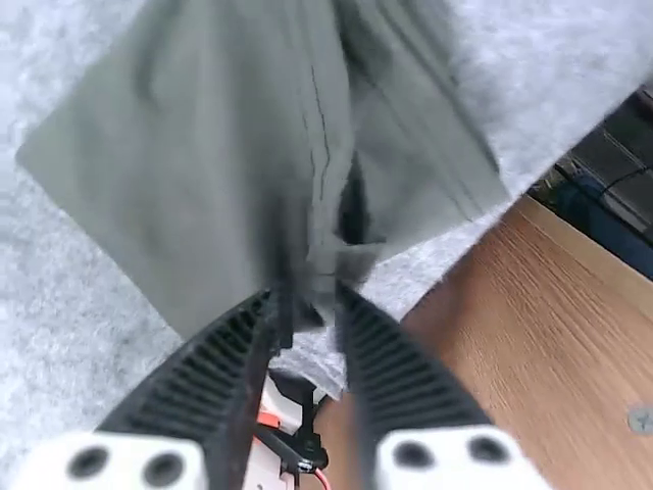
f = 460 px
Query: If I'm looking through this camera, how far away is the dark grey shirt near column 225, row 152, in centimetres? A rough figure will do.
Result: 20 centimetres or so.
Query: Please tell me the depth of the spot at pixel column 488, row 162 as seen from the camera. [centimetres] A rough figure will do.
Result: The camera is 19 centimetres from the spot at pixel column 488, row 162.
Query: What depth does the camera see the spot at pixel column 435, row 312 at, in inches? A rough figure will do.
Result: Estimated at 17 inches.
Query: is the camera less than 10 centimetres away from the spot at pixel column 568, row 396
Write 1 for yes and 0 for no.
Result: 0
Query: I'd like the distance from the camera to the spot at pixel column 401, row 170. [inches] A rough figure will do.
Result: Around 8 inches.
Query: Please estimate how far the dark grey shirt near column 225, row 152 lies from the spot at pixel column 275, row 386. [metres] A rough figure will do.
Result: About 0.15 metres.
